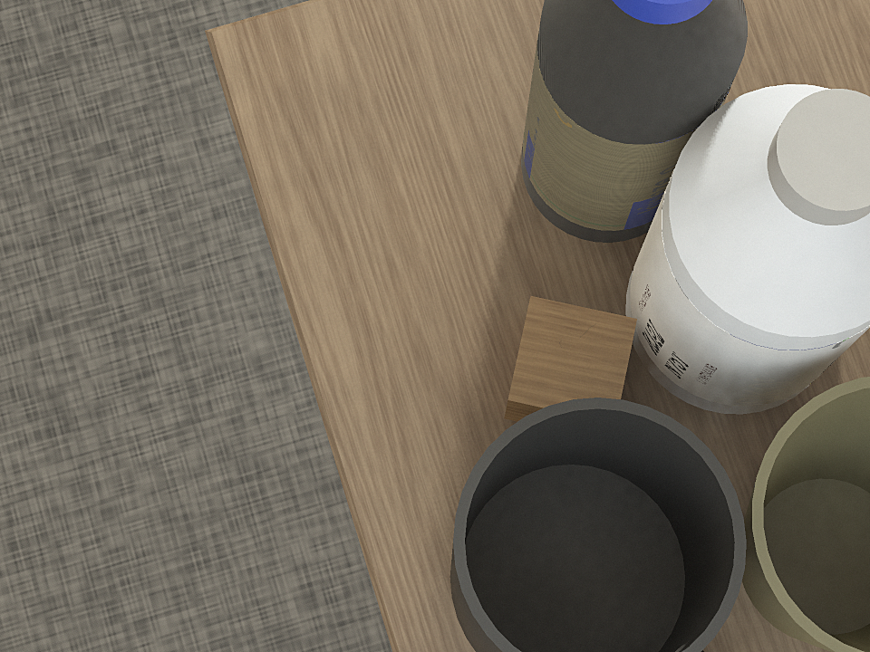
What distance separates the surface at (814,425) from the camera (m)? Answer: Approx. 0.525 meters
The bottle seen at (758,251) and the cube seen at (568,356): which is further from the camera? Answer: The cube
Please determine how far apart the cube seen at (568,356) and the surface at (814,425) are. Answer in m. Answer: Approx. 0.084 meters
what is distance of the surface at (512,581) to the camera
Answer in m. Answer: Approx. 0.591 meters
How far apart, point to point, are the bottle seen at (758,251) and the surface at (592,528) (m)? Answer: Approx. 0.146 meters
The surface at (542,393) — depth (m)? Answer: Approx. 0.574 meters
